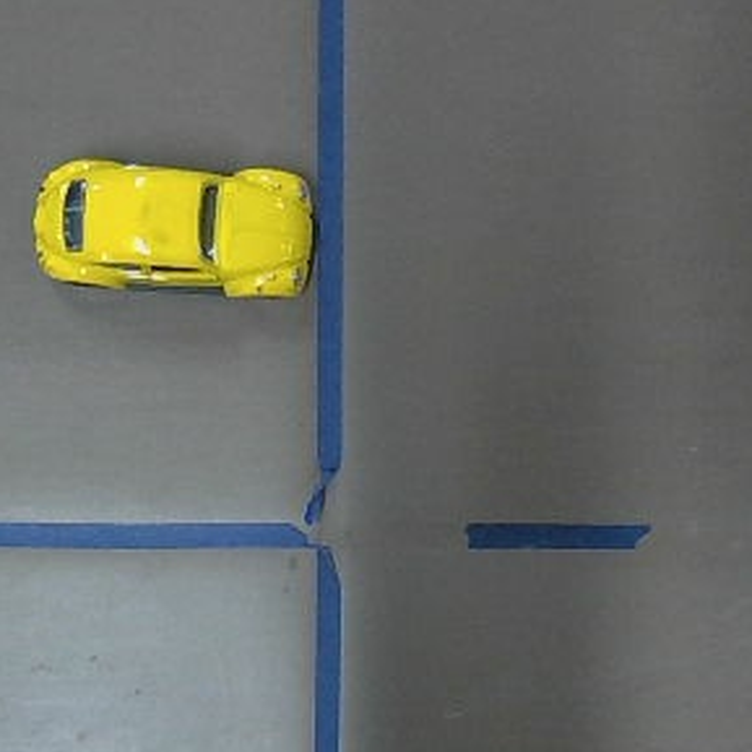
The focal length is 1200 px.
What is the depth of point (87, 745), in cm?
50.1
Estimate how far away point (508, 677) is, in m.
0.499
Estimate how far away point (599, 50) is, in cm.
47.6
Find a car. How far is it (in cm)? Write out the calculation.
Pixel: (118, 225)
Edges: (34, 221), (310, 234)
Span in pixels = sqrt((310 - 34)^2 + (234 - 221)^2) = 276 px
True span: about 10.5 cm
Depth = focal length * true span / span in pixels = 1200 * 10.5 / 276 = 45.7 cm
